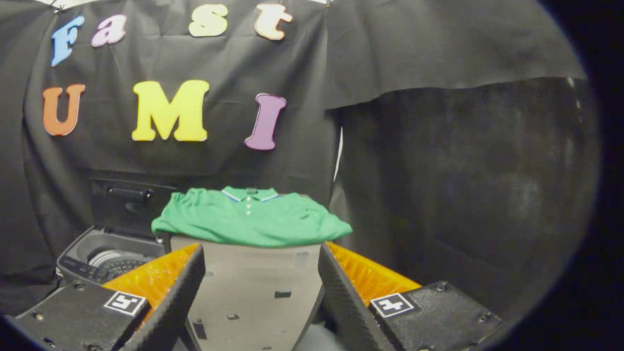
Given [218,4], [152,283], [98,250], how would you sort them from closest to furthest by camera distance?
[152,283] < [98,250] < [218,4]

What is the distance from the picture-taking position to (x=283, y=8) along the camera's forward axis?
2.780 feet

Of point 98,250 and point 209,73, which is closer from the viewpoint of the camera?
point 98,250

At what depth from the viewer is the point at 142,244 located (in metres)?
0.579

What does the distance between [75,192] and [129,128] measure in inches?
21.70

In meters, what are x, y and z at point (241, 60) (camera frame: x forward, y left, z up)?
(0.864, 0.298, 0.597)

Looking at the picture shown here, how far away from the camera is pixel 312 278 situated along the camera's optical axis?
0.499 m

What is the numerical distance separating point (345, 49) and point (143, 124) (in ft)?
3.191

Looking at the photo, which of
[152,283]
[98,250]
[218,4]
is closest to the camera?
[152,283]

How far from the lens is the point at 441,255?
21.04 inches

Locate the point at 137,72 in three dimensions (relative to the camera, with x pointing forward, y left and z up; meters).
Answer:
(0.694, 0.773, 0.537)

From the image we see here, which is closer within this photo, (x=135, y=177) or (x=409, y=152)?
(x=409, y=152)

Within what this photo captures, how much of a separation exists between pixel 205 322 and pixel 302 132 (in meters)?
0.956

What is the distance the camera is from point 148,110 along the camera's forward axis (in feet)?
2.527

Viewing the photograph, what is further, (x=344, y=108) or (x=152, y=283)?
(x=344, y=108)

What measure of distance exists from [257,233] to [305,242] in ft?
0.323

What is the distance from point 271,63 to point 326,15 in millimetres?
481

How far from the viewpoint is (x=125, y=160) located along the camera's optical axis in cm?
78.0

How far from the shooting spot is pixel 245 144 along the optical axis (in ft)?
3.243

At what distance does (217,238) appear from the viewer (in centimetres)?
39.1

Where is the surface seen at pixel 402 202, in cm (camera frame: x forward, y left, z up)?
(69.9, -30.1, -10.5)

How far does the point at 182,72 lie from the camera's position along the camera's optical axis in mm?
788

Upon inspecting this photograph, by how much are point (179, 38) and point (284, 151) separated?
82.4 centimetres
